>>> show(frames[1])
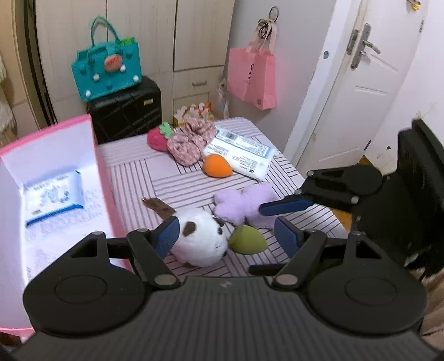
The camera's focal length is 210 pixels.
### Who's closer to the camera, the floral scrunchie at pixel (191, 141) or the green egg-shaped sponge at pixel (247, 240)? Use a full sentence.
In the comparison between the floral scrunchie at pixel (191, 141) and the green egg-shaped sponge at pixel (247, 240), the closer to the camera is the green egg-shaped sponge.

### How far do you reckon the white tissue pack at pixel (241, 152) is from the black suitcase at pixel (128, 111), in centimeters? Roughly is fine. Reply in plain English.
Straight-line distance, the white tissue pack at pixel (241, 152) to the black suitcase at pixel (128, 111): 68 cm.

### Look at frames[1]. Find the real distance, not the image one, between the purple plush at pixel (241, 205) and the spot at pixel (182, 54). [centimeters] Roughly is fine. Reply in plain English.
Straight-line distance, the purple plush at pixel (241, 205) to the spot at pixel (182, 54): 102 cm.

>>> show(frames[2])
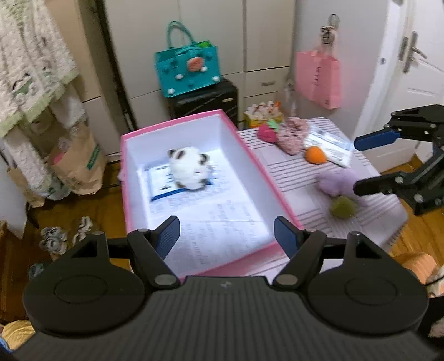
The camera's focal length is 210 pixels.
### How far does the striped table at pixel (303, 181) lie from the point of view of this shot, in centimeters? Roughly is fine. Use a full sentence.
The camera sees the striped table at pixel (303, 181) at a depth of 43 cm.

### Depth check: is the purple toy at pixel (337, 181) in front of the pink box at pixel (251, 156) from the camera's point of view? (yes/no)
no

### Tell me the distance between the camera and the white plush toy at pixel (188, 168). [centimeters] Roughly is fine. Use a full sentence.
The range from the camera to the white plush toy at pixel (188, 168) is 35 cm.

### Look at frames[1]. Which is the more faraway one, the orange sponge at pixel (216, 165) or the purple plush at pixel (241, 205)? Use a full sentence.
Of the two, the orange sponge at pixel (216, 165) and the purple plush at pixel (241, 205), the farther is the orange sponge.

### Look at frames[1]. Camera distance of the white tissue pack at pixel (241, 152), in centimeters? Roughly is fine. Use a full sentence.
The range from the camera to the white tissue pack at pixel (241, 152) is 41 cm.

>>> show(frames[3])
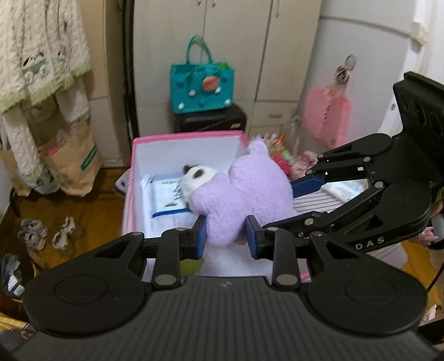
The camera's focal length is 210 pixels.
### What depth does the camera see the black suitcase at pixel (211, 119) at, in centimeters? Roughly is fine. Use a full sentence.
The z-distance from the camera to the black suitcase at pixel (211, 119) is 96 cm.

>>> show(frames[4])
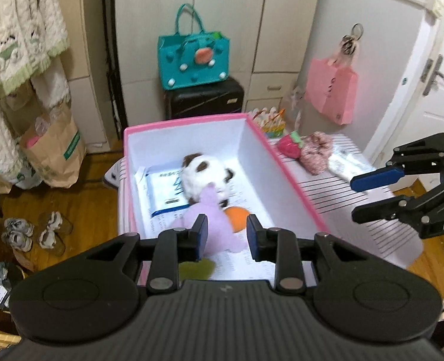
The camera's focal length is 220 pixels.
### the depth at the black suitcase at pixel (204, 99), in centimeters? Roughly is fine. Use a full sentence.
From the viewpoint of this photo, the black suitcase at pixel (204, 99) is 90 cm away.

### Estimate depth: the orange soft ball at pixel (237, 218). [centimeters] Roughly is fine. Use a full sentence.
Measured from the camera, the orange soft ball at pixel (237, 218) is 32 cm away.

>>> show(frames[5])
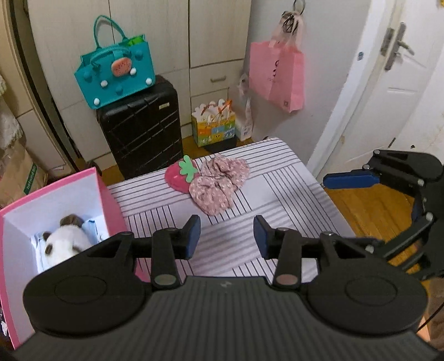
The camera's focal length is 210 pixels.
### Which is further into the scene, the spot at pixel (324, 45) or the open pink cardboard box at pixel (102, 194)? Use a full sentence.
From the camera's viewpoint, the farther of the spot at pixel (324, 45) and the open pink cardboard box at pixel (102, 194) is the spot at pixel (324, 45).

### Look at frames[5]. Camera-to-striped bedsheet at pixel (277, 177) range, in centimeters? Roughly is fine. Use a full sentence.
The distance between the lens and the striped bedsheet at pixel (277, 177) is 39 cm.

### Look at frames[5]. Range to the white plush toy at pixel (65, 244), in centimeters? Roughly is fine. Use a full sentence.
The camera is separated from the white plush toy at pixel (65, 244) by 19 cm.

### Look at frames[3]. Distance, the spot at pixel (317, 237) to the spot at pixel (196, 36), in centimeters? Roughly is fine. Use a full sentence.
The Euclidean distance from the spot at pixel (317, 237) to the spot at pixel (196, 36) measures 105 cm.

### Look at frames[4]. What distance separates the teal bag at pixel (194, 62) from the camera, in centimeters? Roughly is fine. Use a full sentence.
Looking through the camera, the teal bag at pixel (194, 62) is about 80 cm away.

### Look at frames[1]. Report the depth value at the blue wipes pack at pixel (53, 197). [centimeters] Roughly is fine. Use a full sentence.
In camera coordinates, the blue wipes pack at pixel (53, 197) has a depth of 26 cm.

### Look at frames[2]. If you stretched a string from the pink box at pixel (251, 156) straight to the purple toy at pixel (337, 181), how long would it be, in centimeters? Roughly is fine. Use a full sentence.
The distance from the pink box at pixel (251, 156) to the purple toy at pixel (337, 181) is 20 cm.

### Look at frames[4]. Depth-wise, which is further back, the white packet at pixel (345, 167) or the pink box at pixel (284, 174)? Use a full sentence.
Between the white packet at pixel (345, 167) and the pink box at pixel (284, 174), the object deeper in the scene is the white packet.

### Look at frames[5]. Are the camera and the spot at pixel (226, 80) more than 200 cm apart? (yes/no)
no

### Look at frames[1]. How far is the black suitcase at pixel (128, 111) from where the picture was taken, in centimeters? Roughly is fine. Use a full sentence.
The black suitcase at pixel (128, 111) lies at roughly 84 cm from the camera.

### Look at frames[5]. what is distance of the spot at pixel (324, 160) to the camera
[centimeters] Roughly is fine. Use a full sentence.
The spot at pixel (324, 160) is at a depth of 97 cm.

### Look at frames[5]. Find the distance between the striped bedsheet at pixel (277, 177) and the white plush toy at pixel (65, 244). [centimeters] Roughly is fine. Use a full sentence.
From the striped bedsheet at pixel (277, 177) to the white plush toy at pixel (65, 244) it is 37 cm.

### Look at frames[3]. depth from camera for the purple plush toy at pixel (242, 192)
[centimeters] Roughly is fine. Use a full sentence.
From the lens, the purple plush toy at pixel (242, 192) is about 17 cm away.

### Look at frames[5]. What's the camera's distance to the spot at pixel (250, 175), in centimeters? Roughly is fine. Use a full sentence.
From the lens, the spot at pixel (250, 175) is about 39 cm away.

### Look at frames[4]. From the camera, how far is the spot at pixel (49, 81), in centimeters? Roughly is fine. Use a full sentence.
Seen from the camera, the spot at pixel (49, 81) lies at a depth of 73 cm.

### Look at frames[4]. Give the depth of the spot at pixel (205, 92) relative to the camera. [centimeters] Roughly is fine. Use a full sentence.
From the lens, the spot at pixel (205, 92) is about 89 cm away.

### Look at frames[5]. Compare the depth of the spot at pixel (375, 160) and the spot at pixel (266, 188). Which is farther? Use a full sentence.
Of the spot at pixel (375, 160) and the spot at pixel (266, 188), the one farther from the camera is the spot at pixel (266, 188).

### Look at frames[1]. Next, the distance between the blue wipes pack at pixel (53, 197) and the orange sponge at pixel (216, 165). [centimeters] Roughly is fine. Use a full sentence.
The 3D distance between the blue wipes pack at pixel (53, 197) and the orange sponge at pixel (216, 165) comes to 30 cm.

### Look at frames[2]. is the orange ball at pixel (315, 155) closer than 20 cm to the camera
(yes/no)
no

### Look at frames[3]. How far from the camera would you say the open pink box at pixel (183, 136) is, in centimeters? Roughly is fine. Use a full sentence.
The camera sees the open pink box at pixel (183, 136) at a depth of 37 cm.

